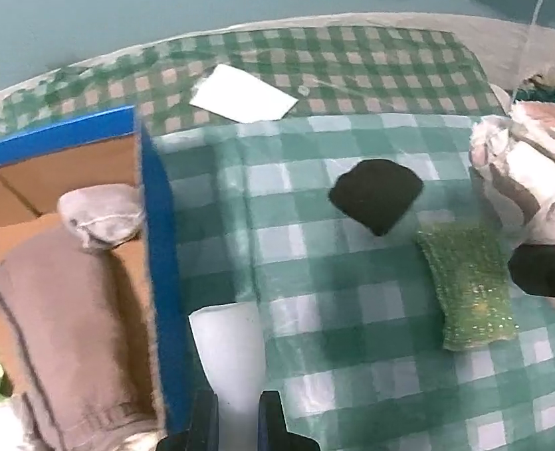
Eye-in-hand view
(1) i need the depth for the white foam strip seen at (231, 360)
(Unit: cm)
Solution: about 11 centimeters
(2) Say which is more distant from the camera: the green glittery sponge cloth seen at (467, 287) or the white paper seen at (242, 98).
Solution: the white paper
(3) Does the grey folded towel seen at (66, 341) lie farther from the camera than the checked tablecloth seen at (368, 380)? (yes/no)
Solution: no
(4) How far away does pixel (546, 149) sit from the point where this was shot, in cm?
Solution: about 11 centimeters
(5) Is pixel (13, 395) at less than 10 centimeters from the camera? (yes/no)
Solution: no
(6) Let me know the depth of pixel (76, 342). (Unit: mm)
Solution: about 230 millimeters
